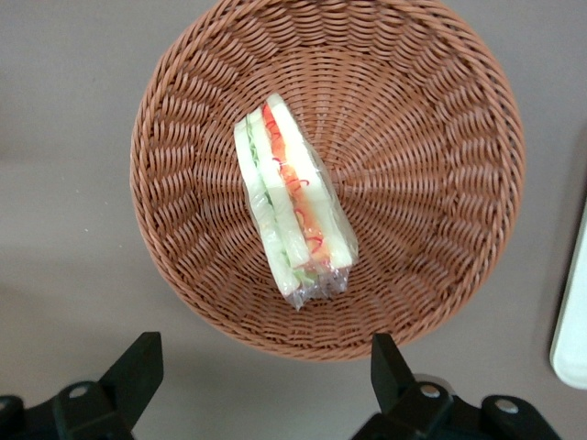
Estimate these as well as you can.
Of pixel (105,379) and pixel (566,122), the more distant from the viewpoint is pixel (566,122).
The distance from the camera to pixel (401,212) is thirty-one centimetres.
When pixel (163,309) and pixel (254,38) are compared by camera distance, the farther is pixel (163,309).
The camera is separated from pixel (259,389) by thirty-eight centimetres.
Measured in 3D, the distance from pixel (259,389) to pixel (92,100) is thirty-three centimetres.
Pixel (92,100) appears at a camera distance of thirty-one centimetres.
